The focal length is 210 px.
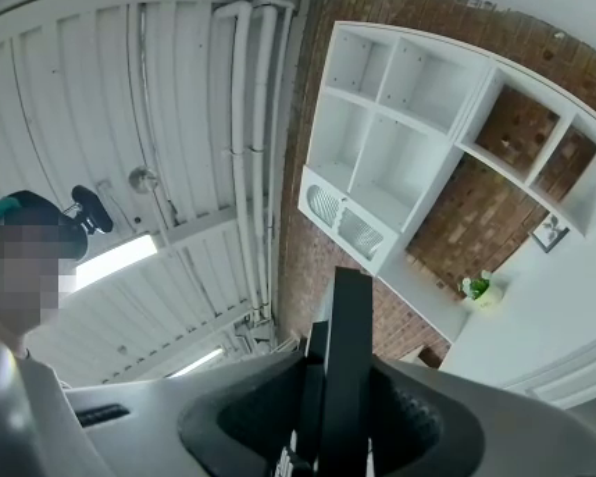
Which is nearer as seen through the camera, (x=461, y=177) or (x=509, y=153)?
(x=509, y=153)

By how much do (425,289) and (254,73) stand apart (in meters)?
1.74

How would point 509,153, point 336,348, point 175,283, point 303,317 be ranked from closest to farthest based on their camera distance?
point 336,348 < point 509,153 < point 175,283 < point 303,317

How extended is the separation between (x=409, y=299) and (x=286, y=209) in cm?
152.1

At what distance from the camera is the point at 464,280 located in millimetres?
715

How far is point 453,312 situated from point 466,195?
599mm

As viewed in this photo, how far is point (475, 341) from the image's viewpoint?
545mm

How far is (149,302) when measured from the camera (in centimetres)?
234.4

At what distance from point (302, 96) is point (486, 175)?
4.295 ft

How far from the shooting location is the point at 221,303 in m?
3.29

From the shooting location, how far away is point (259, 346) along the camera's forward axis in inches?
158.97

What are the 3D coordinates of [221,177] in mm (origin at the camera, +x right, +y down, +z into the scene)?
(-738, -582, 1990)

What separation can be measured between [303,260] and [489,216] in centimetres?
177.3

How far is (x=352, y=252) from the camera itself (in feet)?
3.60

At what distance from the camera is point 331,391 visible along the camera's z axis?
2.97 inches

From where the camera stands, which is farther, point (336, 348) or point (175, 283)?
point (175, 283)

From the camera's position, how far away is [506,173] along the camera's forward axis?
419 mm

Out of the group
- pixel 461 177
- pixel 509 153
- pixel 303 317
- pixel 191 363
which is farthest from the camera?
pixel 191 363

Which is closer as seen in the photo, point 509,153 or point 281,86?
point 509,153

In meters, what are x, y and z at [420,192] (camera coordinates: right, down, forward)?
(0.578, -0.232, 0.889)

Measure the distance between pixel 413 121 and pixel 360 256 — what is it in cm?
68.0

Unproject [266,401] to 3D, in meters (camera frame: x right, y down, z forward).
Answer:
(-0.015, 0.061, 0.068)

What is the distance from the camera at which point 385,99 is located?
26.51 inches
